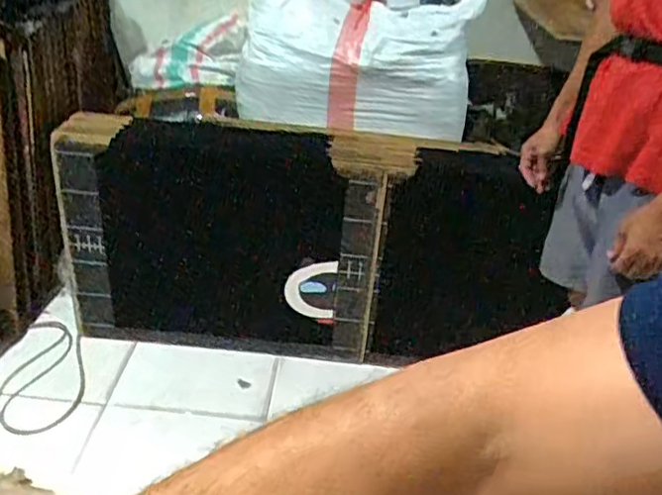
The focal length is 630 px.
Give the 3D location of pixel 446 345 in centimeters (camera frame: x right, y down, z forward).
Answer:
(31.8, 26.9, 173.9)

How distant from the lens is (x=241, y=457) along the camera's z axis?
27.2cm

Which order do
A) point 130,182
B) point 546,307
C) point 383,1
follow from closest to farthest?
point 383,1
point 130,182
point 546,307

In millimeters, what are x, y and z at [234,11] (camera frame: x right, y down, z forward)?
(-281, -687, 1833)

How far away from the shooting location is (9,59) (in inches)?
58.82

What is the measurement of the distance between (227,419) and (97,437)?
308mm

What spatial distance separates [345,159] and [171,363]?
72.2cm

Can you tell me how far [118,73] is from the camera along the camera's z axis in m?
1.92

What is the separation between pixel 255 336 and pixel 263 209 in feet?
1.33

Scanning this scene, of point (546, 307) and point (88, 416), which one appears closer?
point (88, 416)

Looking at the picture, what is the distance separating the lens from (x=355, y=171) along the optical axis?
1.48 meters

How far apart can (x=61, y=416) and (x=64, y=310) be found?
0.36 meters

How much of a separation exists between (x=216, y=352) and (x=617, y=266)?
1.07 metres

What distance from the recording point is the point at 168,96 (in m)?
1.75

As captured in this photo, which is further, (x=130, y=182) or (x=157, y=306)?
(x=157, y=306)

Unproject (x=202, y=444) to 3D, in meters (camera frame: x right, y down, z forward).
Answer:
(-0.312, 0.479, 1.535)

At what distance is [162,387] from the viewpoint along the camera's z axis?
5.247 feet

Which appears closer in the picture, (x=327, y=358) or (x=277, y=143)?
(x=277, y=143)

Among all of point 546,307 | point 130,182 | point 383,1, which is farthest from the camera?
point 546,307

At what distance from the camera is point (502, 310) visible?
1.70 metres

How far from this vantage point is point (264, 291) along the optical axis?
1.66 meters

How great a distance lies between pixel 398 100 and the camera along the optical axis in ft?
4.86

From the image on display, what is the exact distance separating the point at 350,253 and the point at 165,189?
48.2 centimetres
